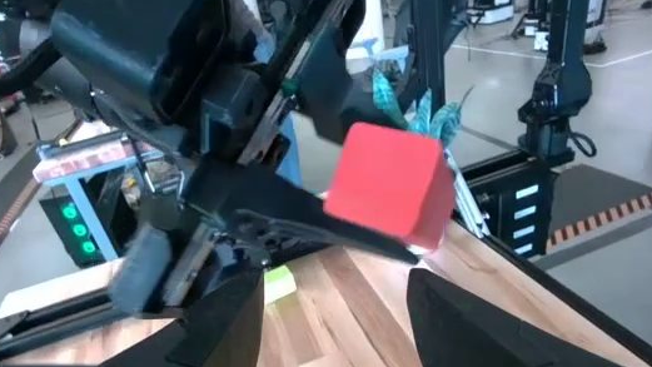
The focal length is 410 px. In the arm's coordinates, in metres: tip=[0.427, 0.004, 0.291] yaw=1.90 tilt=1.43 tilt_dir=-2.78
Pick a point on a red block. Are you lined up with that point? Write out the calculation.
Red block: pixel (391, 194)
Where the gripper would land if lowered straight down: below the image
Offset right in the image ≈ 0.019 m
Offset up in the image ≈ 0.021 m
Image right, in the arm's axes = (cos(yaw), sin(yaw)) = (cos(1.90), sin(1.90)) = (-0.323, 0.946)
Image up, in the arm's axes = (-sin(yaw), cos(yaw)) = (-0.946, -0.323)
Move = offset right * image right + offset up * image up = 0.019 * (-0.323, 0.946) + 0.021 * (-0.946, -0.323) = (-0.026, 0.011) m
Goal = tip + move = (0.427, 0.004) + (-0.026, 0.011) = (0.401, 0.015) m
Length of the move = sqrt((-0.026)^2 + 0.011^2) = 0.028 m
Lined up (within 0.02 m)? 0.028 >= 0.02, so no
